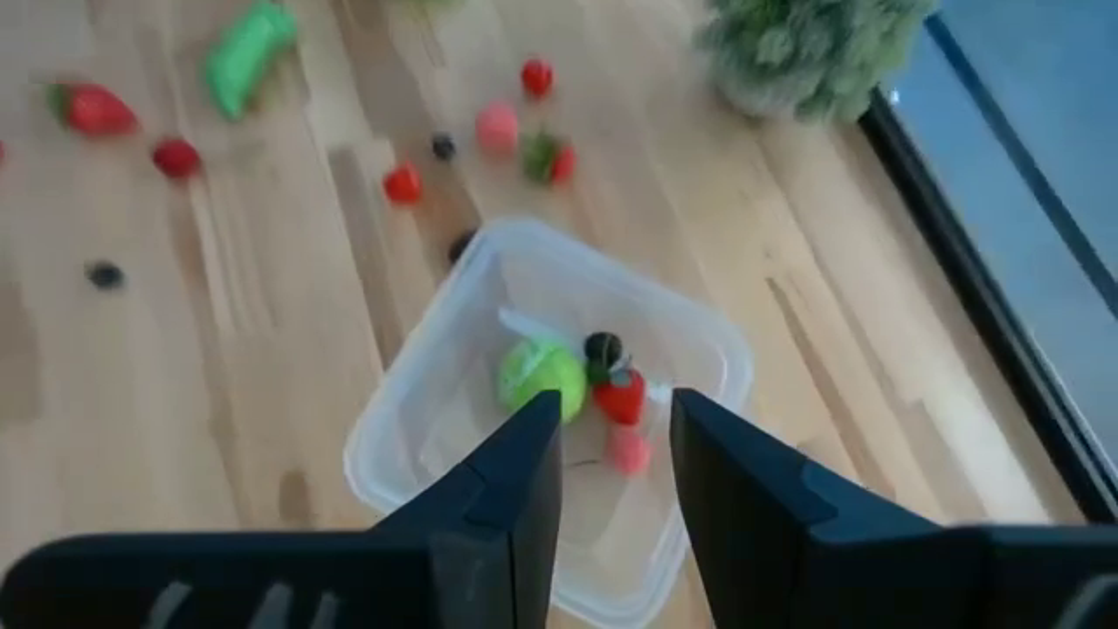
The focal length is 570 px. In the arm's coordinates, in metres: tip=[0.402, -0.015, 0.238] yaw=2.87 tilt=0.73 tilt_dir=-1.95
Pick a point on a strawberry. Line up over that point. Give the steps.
Strawberry: pixel (619, 393)
Spot straight below the gripper: (541, 493)
Gap right in the image ~ 0.045 m
Gap up in the image ~ 0.056 m
Image right, in the arm's axes = (cos(yaw), sin(yaw)) = (cos(2.87), sin(2.87)) = (-0.963, 0.268)
Image up, in the arm's axes = (-sin(yaw), cos(yaw)) = (-0.268, -0.963)
Move = gap right * image right + gap up * image up = 0.045 * (-0.963, 0.268) + 0.056 * (-0.268, -0.963) = (-0.058, -0.042) m
Goal = tip + move = (0.402, -0.015) + (-0.058, -0.042) = (0.344, -0.057) m
Distance to move = sqrt((-0.058)**2 + (-0.042)**2) = 0.072 m
Lined up already (within 0.02 m)? 0.072 >= 0.02, so no
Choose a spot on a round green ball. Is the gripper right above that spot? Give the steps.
Round green ball: pixel (542, 367)
Spot straight below the gripper: (541, 493)
Gap right in the image ~ -0.002 m
Gap up in the image ~ 0.065 m
Image right, in the arm's axes = (cos(yaw), sin(yaw)) = (cos(2.87), sin(2.87)) = (-0.963, 0.268)
Image up, in the arm's axes = (-sin(yaw), cos(yaw)) = (-0.268, -0.963)
Move = gap right * image right + gap up * image up = -0.002 * (-0.963, 0.268) + 0.065 * (-0.268, -0.963) = (-0.015, -0.063) m
Goal = tip + move = (0.402, -0.015) + (-0.015, -0.063) = (0.387, -0.078) m
Distance to move = sqrt((-0.015)**2 + (-0.063)**2) = 0.065 m
Lined up (within 0.02 m)? 0.065 >= 0.02, so no
